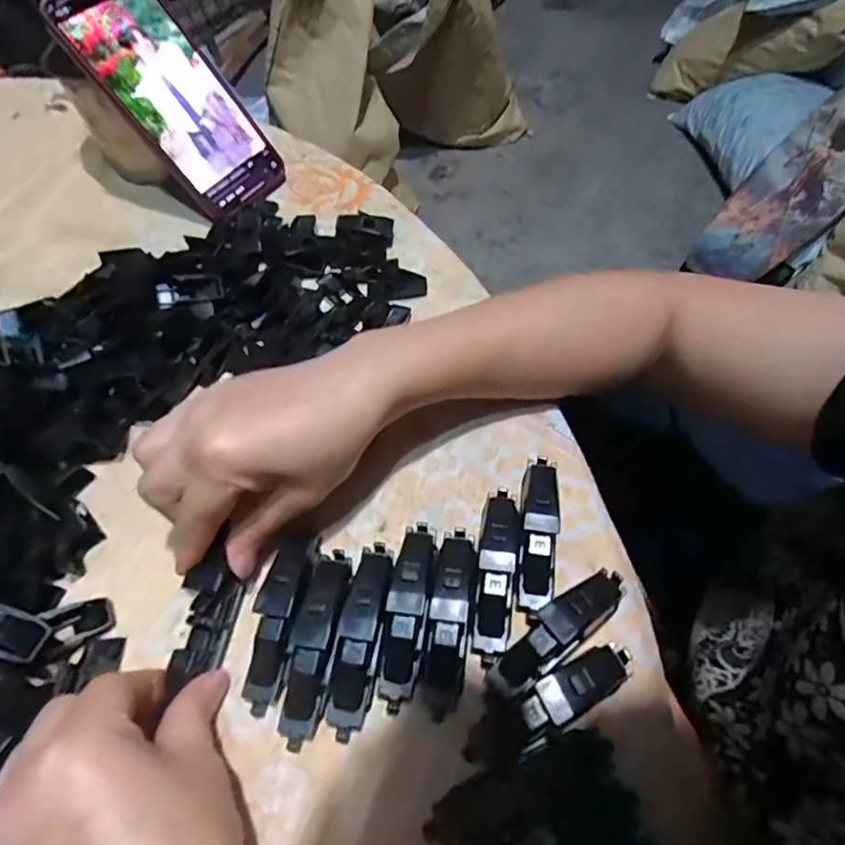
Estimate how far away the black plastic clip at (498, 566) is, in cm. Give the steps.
Edges: (504, 491), (487, 659)
True size ~ 8.4 cm
Apparent size = sqrt((504 - 487)**2 + (659 - 491)**2) = 169 px
Focal length ~ 530 px
Distance = focal length * true size / apparent size = 530 * 8.4 / 169 = 26.3 cm
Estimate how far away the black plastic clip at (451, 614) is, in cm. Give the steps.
Edges: (461, 530), (436, 721)
True size ~ 9.2 cm
Apparent size = sqrt((461 - 436)**2 + (721 - 530)**2) = 193 px
Distance = focal length * true size / apparent size = 530 * 9.2 / 193 = 25.3 cm
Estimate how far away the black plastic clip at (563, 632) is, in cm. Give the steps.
Edges: (493, 685), (619, 575)
True size ~ 7.7 cm
Apparent size = sqrt((619 - 493)**2 + (685 - 575)**2) = 167 px
Distance = focal length * true size / apparent size = 530 * 7.7 / 167 = 24.4 cm
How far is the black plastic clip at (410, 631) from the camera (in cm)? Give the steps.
Edges: (418, 525), (390, 713)
True size ~ 9.1 cm
Apparent size = sqrt((418 - 390)**2 + (713 - 525)**2) = 190 px
Distance = focal length * true size / apparent size = 530 * 9.1 / 190 = 25.4 cm
